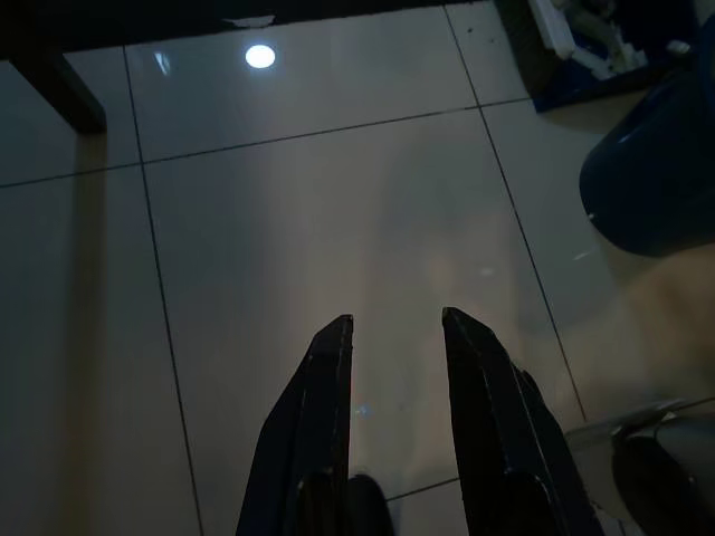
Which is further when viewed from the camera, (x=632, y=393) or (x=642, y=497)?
(x=632, y=393)

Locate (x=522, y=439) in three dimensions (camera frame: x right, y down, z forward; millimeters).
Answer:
(25, 27, 70)

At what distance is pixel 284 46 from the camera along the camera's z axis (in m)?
0.815

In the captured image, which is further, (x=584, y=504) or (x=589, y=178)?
(x=589, y=178)

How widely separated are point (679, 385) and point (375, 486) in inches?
21.54

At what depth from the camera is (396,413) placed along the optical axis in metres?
0.658

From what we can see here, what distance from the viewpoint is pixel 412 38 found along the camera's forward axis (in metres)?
0.844

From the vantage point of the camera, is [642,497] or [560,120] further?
[560,120]

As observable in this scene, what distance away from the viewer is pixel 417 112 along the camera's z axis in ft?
2.653

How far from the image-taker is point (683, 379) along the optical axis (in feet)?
2.520

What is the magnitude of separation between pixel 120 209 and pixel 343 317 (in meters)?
0.703

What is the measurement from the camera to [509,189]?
2.590 feet

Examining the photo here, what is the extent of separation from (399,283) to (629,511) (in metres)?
0.426

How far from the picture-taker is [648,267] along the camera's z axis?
0.804 meters

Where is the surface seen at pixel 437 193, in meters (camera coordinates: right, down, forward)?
(0.130, -0.123, 0.772)

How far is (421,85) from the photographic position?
0.823 m

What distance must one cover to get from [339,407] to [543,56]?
0.862 m

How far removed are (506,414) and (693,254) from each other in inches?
37.35

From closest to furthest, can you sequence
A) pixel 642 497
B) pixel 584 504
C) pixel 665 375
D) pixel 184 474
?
pixel 584 504
pixel 642 497
pixel 184 474
pixel 665 375

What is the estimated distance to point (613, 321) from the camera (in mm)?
767

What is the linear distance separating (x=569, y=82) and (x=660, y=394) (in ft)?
1.842

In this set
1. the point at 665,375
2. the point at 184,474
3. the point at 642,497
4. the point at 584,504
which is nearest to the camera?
the point at 584,504

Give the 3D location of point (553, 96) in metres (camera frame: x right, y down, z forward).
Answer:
(0.346, -0.304, 0.812)
